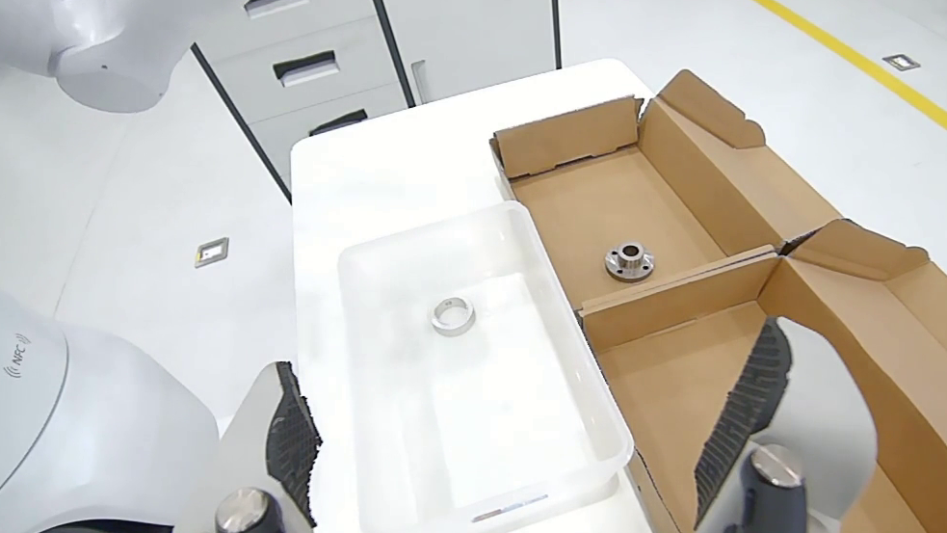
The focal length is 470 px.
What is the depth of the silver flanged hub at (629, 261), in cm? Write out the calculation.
Real span ≈ 5.5 cm
Edges: (605, 261), (653, 261)
Span in pixels = 653 - 605 = 48 px
Depth = focal length * real span / span in pixels = 470 * 5.5 / 48 = 53.9 cm
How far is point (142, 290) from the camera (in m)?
1.514
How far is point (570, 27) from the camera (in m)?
2.400
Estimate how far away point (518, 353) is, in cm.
49.2
